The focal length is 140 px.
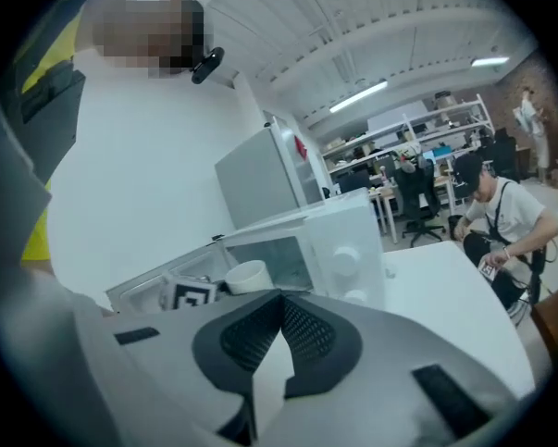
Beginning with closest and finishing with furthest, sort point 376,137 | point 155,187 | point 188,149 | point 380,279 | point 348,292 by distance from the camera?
point 380,279, point 348,292, point 155,187, point 188,149, point 376,137

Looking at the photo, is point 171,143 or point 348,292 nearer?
point 348,292

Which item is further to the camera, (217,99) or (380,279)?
(217,99)

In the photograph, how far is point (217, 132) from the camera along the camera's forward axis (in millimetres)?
1090

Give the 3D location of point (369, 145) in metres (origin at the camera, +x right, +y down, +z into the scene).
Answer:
(1.970, -1.693, 2.480)

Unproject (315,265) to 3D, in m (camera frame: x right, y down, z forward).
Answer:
(0.069, 0.080, 0.257)

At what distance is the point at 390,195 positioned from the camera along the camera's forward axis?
156.0cm

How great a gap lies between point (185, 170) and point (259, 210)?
608 millimetres

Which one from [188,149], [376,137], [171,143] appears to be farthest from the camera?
[376,137]

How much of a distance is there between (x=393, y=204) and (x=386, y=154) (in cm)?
104.7

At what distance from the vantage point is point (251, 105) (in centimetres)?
129.3

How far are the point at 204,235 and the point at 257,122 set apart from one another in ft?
4.22

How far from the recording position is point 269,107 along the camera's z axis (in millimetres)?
1433

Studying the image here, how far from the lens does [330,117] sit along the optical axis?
2860 millimetres

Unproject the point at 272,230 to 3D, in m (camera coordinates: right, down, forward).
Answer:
(-0.014, 0.016, 0.306)

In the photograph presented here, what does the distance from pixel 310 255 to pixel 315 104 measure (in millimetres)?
3461

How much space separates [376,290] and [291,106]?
3.30 metres

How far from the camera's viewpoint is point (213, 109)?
1.08 m

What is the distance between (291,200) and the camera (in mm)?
707

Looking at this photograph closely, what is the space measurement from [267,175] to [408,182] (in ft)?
5.34

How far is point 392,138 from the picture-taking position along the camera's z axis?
109.83 inches

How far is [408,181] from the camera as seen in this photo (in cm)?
120.7

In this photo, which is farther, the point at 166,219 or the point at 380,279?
the point at 166,219
